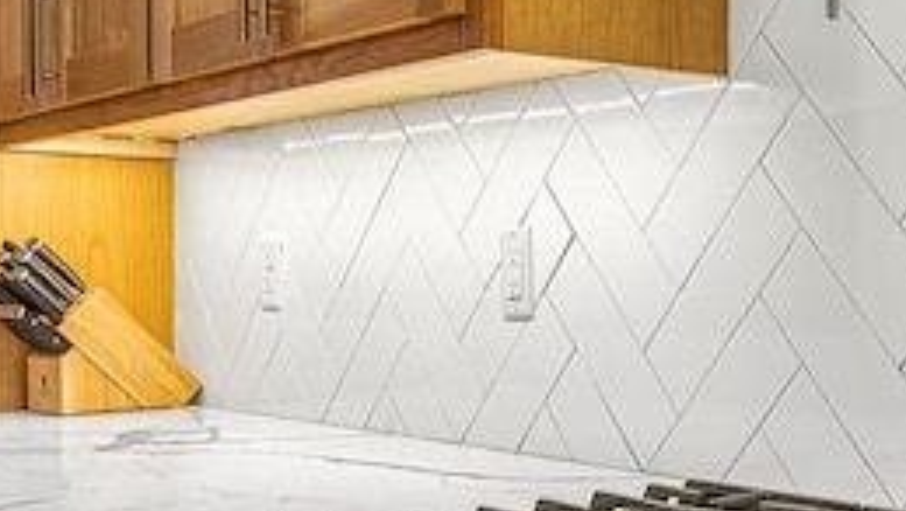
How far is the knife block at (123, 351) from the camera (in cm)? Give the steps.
Edge pixels: (26, 381), (200, 381)
Real span: about 28.8 cm
Span in pixels = 200 - 26 = 174 px
Focal length: about 1540 px
Depth = focal length * real span / span in pixels = 1540 * 28.8 / 174 = 254.9 cm
